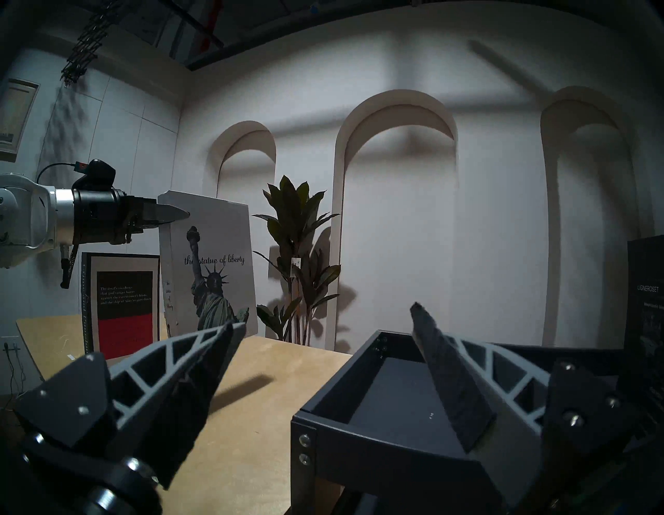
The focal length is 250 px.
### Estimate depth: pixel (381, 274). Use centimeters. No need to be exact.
~177cm.

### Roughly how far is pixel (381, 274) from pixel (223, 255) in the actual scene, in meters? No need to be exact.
~1.43m.

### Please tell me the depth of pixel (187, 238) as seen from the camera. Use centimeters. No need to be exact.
~40cm.

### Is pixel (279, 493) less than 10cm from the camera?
No.

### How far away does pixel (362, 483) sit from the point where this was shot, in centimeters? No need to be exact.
~19cm.

